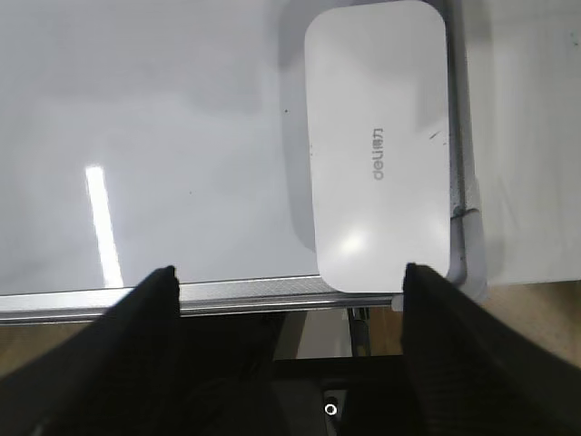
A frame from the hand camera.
Input: Camera-to-board @ (181, 136) range? (in inches) Answer in JSON.
Output: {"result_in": 10.1}
Input: I need to point straight at the board @ (181, 136). How much left/right, how much up/down? (in inches) Answer in JSON. Positive means left and down.
Output: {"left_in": 2.3, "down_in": 0.0}
Input: Is the eraser @ (378, 146) inside 3 inches of the manipulator's finger tips? Answer in JSON.
Output: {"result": false}
